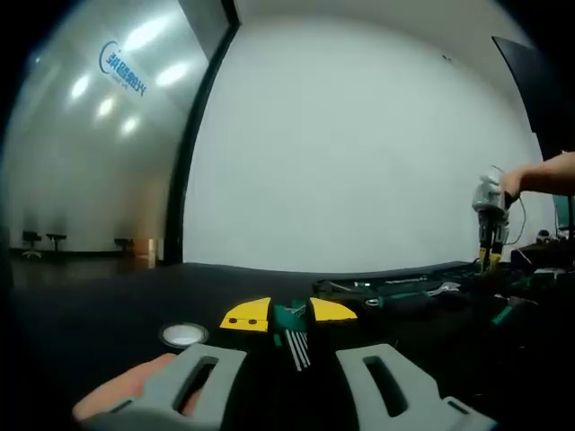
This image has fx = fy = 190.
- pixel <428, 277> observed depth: 33 centimetres
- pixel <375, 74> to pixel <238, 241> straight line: 101 centimetres
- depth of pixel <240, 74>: 71 centimetres
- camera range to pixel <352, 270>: 61 centimetres
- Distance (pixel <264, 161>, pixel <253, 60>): 61 centimetres
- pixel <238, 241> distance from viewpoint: 63 centimetres
